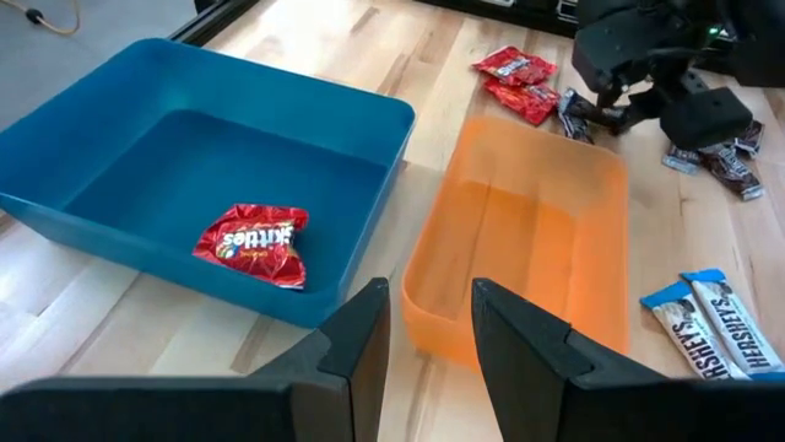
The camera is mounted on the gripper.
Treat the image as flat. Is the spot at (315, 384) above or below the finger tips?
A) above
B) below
B
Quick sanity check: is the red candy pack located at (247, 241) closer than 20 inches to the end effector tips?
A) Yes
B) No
A
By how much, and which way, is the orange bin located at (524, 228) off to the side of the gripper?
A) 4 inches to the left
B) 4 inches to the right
B
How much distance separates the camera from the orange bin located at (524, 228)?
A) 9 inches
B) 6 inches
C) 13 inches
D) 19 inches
C
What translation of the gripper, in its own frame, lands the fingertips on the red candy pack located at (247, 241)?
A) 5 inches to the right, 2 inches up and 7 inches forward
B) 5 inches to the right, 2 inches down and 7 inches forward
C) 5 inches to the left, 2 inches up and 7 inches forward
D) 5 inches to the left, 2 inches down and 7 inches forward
D
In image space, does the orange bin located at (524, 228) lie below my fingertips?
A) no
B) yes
A
